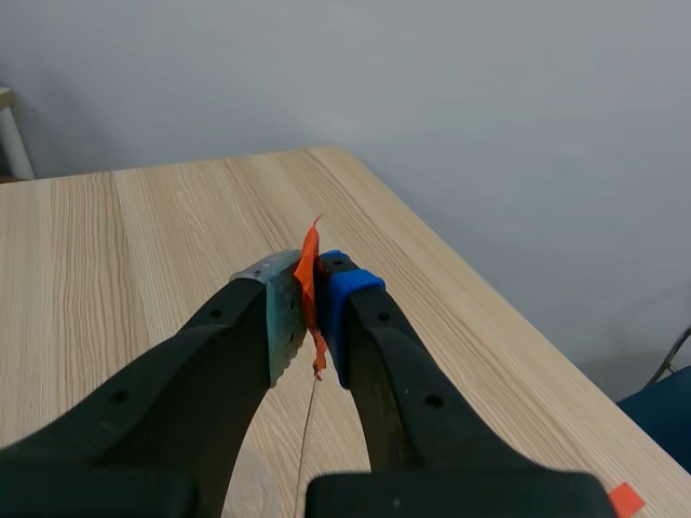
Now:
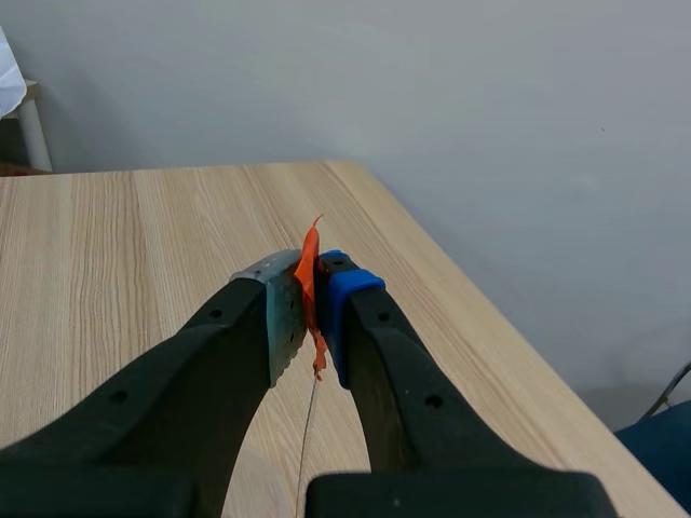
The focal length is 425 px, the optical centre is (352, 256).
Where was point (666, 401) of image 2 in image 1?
[669, 367]
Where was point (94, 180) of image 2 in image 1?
[73, 184]
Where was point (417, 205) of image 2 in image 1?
[406, 188]
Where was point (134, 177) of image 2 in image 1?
[114, 177]
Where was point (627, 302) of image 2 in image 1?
[624, 272]
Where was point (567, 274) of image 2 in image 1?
[562, 248]
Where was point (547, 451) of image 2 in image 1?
[546, 423]
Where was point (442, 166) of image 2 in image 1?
[428, 147]
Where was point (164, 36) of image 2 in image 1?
[135, 32]
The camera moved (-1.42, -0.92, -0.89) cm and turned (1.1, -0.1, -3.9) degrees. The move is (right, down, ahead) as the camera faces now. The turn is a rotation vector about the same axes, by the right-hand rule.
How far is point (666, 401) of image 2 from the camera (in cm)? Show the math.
Same point in image 1: (669, 367)
Lens distortion: small
With the camera's turn undone = (669, 367) rotated by (-1.1, 0.1, 3.9) degrees = (663, 397)
Shift in y = 397 - 401 = -4 px, too small to triangulate
Depth by eye ≈ 95.6 cm
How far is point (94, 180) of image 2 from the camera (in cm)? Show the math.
Same point in image 1: (73, 184)
Lens distortion: small
With the camera's turn undone = (73, 184) rotated by (-1.1, 0.1, 3.9) degrees = (80, 174)
Shift in x = 80 - 94 = -14 px
Pixels from centre = 80 - 352 = -272 px
Depth = (focal length · move right - pixels from centre · move ahead) / shift = (425 · (-1.42) - (-272) · (-0.89)) / (-14) = (-603.5 - 242.08) / (-14) = -845.58 / (-14) = 60.4 cm
